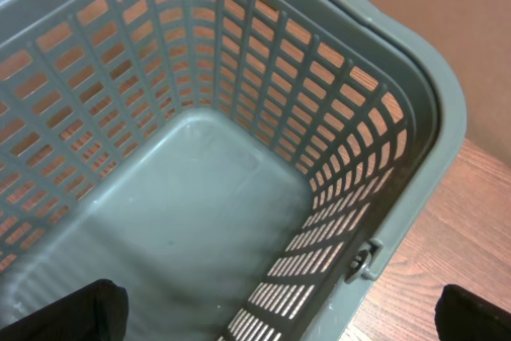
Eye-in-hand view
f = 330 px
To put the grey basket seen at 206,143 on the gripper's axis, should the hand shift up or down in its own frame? Down
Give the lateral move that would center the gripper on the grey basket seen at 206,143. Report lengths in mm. Left: 101 millimeters
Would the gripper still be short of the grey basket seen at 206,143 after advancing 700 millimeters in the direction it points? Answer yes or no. No
